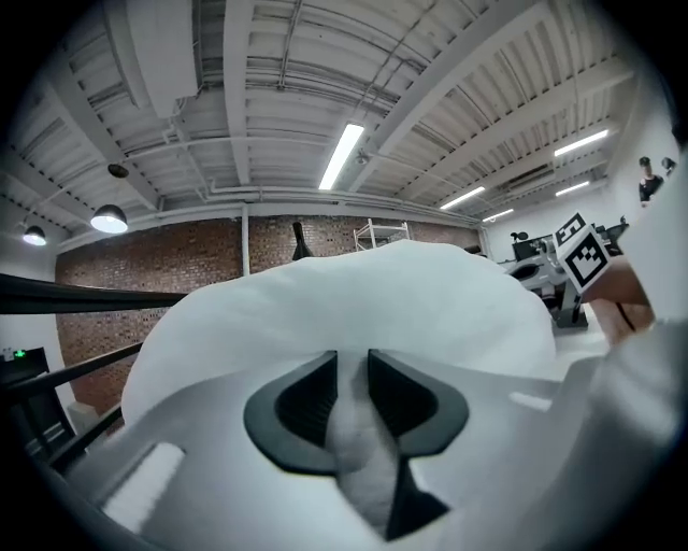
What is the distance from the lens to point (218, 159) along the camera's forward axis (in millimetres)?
1749

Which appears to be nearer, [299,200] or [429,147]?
[429,147]

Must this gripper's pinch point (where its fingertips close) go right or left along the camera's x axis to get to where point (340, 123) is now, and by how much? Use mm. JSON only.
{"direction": "left", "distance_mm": 123}

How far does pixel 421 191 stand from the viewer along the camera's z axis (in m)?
3.18

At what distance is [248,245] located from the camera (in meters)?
2.55

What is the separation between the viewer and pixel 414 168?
238.1 centimetres

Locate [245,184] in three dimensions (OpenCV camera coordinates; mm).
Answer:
(-1635, -1373, 2149)

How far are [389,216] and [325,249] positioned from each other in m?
1.88

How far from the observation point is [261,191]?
2.28 m

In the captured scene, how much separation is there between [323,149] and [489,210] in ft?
17.56

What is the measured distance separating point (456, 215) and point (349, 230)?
3.47 meters

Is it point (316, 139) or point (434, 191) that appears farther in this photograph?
point (434, 191)

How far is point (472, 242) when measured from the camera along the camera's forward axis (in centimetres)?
539.5

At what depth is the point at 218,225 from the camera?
236.7cm

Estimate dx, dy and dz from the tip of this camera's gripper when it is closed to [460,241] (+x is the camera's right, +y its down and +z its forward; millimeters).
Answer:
(3906, -1091, 4910)

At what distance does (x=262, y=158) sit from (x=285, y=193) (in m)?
0.68

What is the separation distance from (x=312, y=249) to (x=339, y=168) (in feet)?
5.11

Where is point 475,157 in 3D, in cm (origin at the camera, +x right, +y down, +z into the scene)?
(220.6, -198.0, 205.7)

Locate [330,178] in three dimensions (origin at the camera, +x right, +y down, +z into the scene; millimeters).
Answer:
(-253, -1283, 2057)

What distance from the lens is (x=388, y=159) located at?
2.12 m

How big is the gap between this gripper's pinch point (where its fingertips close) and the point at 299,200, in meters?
3.38

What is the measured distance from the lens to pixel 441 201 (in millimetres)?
4156

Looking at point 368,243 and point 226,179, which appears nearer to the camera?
point 226,179

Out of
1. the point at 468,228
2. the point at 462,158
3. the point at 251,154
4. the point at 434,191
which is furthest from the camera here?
the point at 468,228

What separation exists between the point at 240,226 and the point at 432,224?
16.168 feet

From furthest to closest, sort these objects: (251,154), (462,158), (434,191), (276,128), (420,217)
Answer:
1. (420,217)
2. (434,191)
3. (462,158)
4. (251,154)
5. (276,128)
